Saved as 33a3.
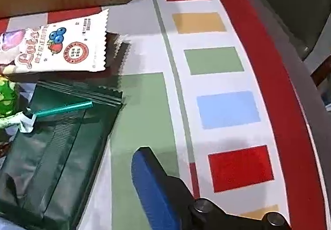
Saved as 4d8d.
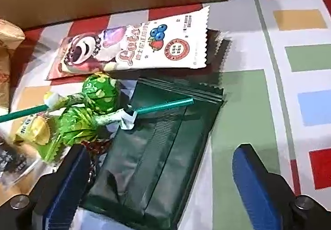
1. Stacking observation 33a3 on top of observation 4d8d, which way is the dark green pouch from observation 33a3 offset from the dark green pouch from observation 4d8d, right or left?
left
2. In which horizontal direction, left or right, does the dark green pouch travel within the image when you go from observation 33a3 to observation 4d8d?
right
